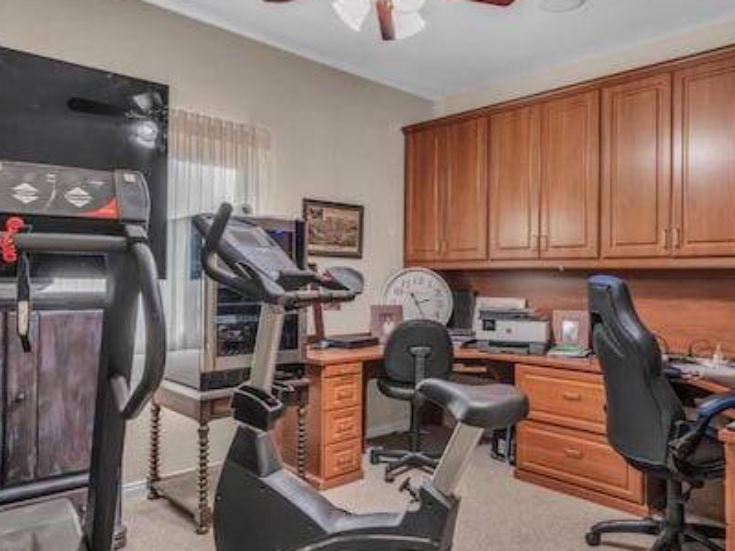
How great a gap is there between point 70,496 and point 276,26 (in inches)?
111

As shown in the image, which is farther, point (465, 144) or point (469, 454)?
point (465, 144)

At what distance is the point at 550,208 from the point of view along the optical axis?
3.75 m

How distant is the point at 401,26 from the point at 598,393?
2.22 meters

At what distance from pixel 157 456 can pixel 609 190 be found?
317cm

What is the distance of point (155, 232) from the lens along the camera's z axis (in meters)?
3.20

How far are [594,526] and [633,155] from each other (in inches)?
85.8

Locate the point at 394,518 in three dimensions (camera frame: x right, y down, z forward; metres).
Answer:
(0.07, 0.62, 1.41)

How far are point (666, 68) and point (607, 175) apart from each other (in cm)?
70

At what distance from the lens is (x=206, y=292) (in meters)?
2.90

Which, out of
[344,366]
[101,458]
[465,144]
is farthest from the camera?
[465,144]

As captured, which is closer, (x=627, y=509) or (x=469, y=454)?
(x=469, y=454)

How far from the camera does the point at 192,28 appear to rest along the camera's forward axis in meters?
3.38

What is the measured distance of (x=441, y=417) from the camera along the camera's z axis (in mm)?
4713

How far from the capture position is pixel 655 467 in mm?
2262

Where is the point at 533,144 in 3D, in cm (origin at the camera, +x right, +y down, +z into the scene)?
(119, -93, 383)

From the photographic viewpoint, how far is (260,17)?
340cm

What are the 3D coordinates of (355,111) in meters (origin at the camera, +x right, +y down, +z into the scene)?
(-0.08, -1.28, 4.29)

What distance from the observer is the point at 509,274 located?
4.35 m

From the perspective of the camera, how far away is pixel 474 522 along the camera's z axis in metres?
2.80

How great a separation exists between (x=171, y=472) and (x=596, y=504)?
247cm

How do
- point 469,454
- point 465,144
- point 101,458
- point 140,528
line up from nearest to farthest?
point 469,454
point 101,458
point 140,528
point 465,144
